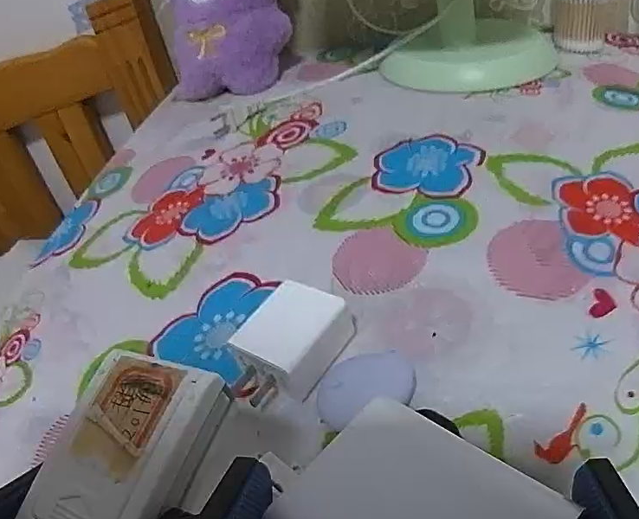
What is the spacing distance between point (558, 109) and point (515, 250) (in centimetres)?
18.1

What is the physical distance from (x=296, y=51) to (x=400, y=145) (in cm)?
30.1

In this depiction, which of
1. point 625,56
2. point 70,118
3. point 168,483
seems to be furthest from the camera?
point 70,118

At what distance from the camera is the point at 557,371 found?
0.682 ft

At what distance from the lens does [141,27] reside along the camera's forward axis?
0.579m

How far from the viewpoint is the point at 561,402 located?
0.644 ft

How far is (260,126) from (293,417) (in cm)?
30.6

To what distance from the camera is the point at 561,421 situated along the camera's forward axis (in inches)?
7.47

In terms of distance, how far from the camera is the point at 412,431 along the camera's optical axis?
11.1cm

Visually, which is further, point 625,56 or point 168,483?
point 625,56

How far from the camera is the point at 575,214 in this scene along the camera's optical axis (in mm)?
280

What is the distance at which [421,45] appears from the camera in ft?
1.574

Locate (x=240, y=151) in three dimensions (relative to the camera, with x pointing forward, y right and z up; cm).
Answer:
(43.6, -6.7, 9.0)

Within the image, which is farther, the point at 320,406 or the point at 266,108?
the point at 266,108

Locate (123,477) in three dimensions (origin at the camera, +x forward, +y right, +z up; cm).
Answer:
(12.4, -5.3, -5.4)

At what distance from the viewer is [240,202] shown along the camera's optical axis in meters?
0.373

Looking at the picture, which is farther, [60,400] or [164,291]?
[164,291]

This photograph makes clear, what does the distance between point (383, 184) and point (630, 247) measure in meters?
0.162

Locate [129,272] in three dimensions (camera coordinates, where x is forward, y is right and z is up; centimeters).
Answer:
(34.6, -12.9, -0.6)

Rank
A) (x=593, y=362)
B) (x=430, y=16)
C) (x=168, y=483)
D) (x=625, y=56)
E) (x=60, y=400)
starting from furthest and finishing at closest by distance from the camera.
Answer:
(x=430, y=16), (x=625, y=56), (x=60, y=400), (x=593, y=362), (x=168, y=483)

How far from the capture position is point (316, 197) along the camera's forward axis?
1.158 feet

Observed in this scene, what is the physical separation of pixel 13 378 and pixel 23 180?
0.591 metres

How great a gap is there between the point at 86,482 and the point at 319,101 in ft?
1.352
